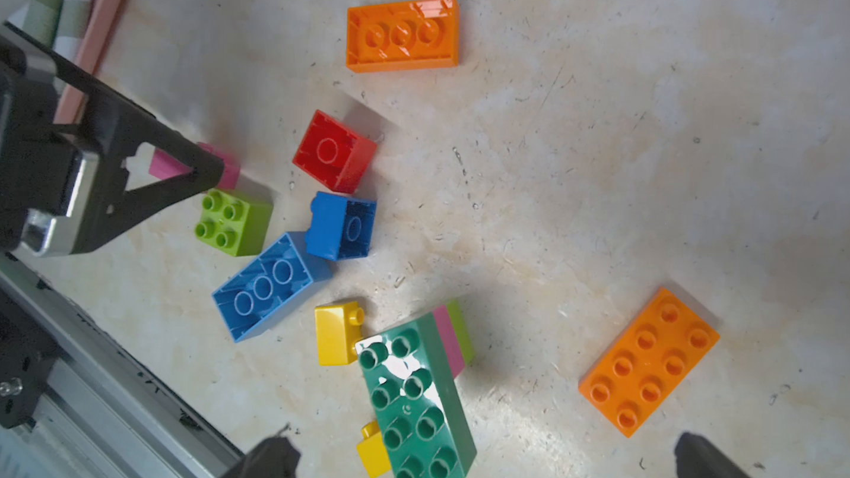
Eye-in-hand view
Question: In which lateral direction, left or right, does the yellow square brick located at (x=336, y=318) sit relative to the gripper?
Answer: left

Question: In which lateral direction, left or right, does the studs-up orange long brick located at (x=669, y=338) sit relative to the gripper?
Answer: right

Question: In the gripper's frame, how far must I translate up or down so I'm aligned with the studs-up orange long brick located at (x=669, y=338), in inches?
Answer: down 1.6 in

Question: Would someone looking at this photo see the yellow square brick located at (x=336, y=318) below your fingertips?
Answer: no

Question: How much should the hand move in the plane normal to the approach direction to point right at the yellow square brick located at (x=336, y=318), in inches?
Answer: left 3.3 in / down 2.3 in

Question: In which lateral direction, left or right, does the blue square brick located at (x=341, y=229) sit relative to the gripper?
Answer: left

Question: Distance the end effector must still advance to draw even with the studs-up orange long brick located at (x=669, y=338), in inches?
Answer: approx. 3.2 in

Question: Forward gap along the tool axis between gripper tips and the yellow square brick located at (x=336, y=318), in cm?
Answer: approx. 11.3 cm

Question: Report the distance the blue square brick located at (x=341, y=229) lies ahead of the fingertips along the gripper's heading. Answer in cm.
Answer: approx. 11.8 cm

